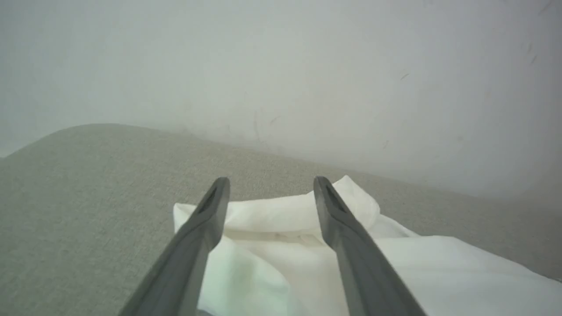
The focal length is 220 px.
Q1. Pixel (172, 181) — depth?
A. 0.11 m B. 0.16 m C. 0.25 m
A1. C.

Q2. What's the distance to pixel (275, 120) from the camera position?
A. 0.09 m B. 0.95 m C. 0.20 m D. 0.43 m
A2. D.

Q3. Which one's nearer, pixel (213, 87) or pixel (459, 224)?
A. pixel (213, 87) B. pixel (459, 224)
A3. B.

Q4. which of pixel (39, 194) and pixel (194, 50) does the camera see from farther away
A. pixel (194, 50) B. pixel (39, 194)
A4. A.

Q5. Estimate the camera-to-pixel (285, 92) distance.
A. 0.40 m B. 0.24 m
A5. A.

